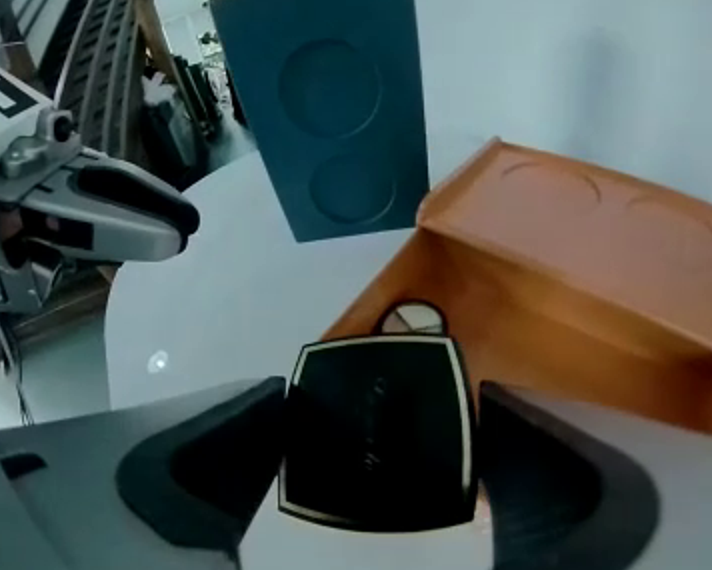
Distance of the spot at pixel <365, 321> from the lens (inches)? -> 8.0 inches.
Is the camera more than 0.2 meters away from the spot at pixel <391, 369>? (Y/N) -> N.
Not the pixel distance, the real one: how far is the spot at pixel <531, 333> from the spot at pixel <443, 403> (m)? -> 0.133 meters.
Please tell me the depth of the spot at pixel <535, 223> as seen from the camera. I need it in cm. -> 18.5 centimeters.
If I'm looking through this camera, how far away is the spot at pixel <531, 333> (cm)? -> 19.8 centimeters.
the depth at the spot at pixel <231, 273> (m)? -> 0.322 meters.
